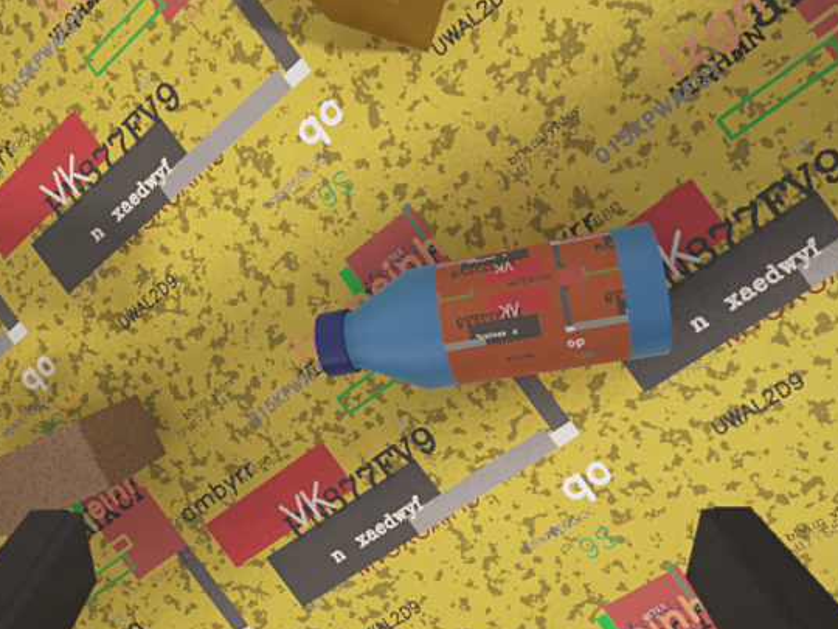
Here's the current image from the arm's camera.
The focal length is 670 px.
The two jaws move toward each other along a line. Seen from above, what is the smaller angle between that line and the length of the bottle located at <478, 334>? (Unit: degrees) 12
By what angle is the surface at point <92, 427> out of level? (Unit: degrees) 89
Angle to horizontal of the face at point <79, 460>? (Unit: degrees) 0
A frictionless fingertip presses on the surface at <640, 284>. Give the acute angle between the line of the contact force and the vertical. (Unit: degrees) 12
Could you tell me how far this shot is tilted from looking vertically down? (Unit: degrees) 12
